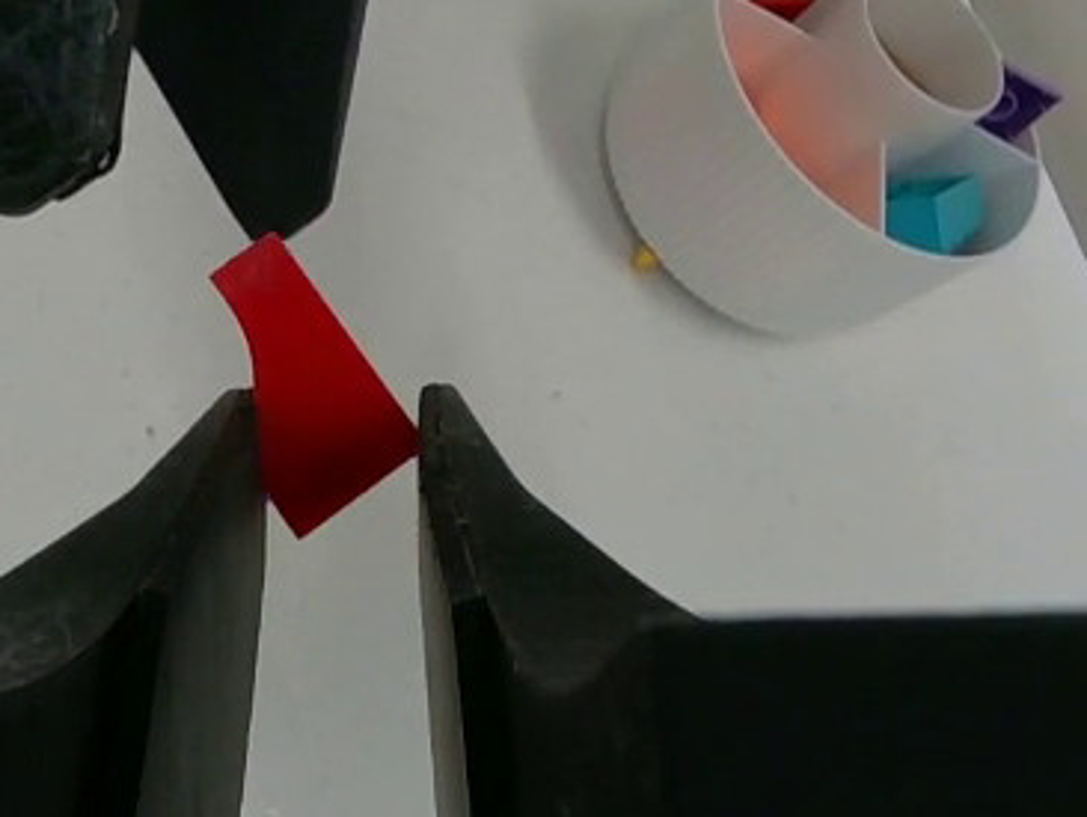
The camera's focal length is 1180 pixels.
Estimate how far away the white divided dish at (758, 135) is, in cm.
41.8
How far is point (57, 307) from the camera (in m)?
0.365
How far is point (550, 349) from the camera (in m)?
0.432
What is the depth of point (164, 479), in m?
0.111
